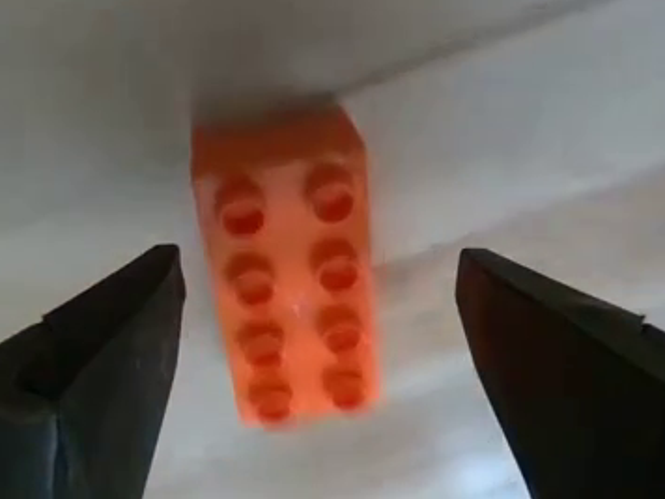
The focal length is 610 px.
**Question:** What's the grasp width for the studded orange plastic block at pixel (282, 169)?
[a] 1.8 in [b] 2.7 in [c] 1.2 in [d] 0.8 in
**Answer:** c

**Question:** What is the depth value of the studded orange plastic block at pixel (282, 169)?
[a] 2.3 in [b] 4.2 in
**Answer:** b

